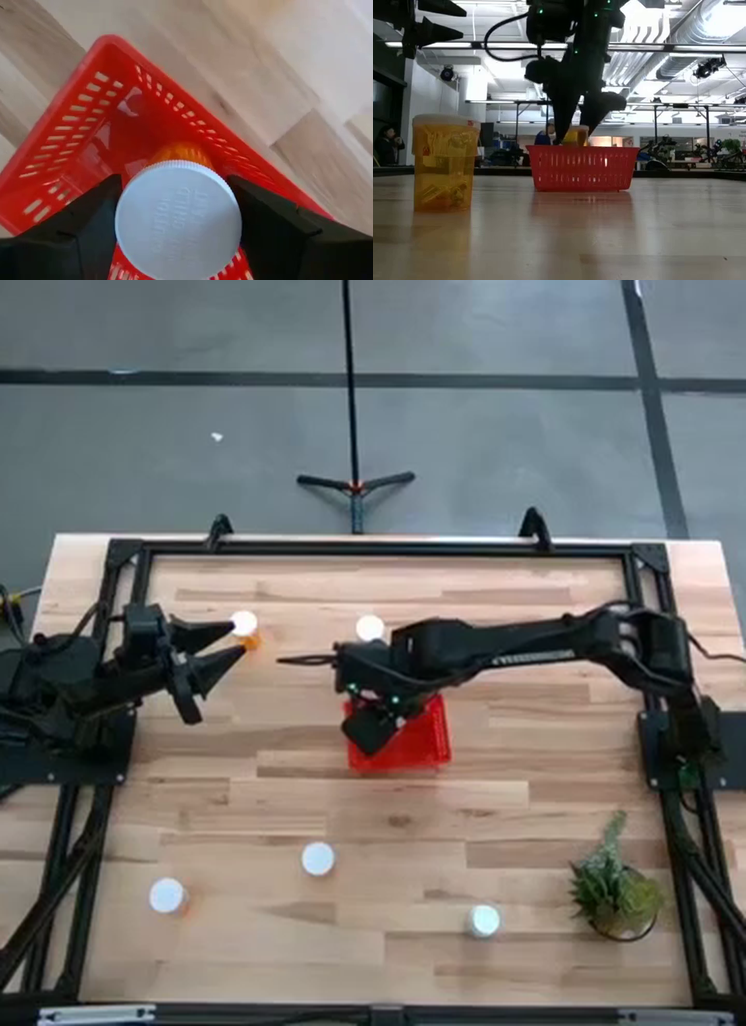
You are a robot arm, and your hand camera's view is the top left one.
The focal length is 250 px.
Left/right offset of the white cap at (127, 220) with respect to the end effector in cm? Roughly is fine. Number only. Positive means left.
+2
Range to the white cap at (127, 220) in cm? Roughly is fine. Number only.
8
